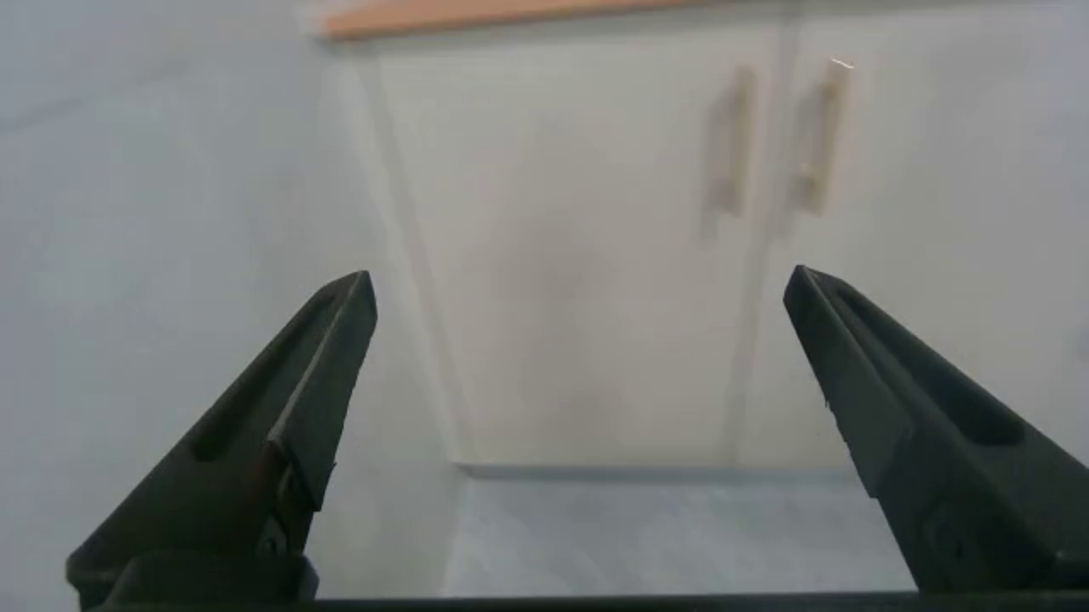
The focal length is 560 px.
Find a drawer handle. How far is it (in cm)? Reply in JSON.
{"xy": [834, 87], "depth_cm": 51.6}
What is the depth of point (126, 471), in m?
0.369
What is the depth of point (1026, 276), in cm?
61.7
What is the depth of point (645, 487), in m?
0.969
